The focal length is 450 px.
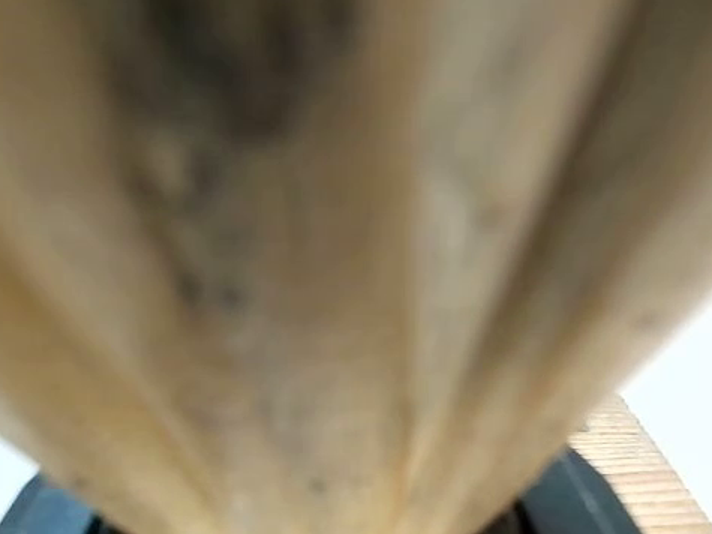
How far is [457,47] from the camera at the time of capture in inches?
1.52

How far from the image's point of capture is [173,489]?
0.174 feet

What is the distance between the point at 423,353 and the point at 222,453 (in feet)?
0.086

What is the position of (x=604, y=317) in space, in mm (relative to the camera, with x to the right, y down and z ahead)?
(27, 6, 52)

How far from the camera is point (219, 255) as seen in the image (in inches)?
1.63

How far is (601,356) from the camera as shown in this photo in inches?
2.13

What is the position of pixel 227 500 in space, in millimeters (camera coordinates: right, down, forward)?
(-16, 29, 53)

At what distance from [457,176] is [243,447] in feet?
0.122

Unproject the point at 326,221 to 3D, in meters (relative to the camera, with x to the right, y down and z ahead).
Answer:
(-0.003, -0.004, 0.041)

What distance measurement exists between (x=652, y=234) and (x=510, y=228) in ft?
0.054

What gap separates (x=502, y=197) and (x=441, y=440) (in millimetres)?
28

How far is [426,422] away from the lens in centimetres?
5.1

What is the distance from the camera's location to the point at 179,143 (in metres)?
0.039

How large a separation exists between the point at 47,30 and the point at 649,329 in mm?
68

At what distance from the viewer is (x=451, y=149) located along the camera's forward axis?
41 mm

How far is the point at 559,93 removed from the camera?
0.042 meters

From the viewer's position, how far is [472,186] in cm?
4.3
